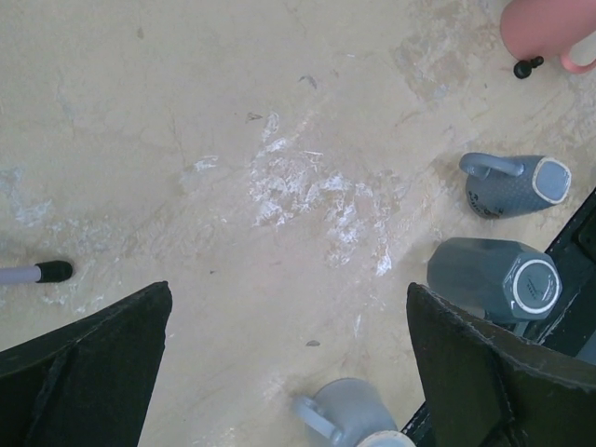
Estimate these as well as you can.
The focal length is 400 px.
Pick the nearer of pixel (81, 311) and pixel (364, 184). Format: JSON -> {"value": "pixel (81, 311)"}
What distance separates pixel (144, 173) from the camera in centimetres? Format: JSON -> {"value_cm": 38.2}
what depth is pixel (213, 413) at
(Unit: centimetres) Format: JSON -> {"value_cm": 38.8}
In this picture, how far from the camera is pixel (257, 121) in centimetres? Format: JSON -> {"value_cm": 40.4}
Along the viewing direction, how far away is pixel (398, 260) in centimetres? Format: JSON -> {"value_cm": 43.0}
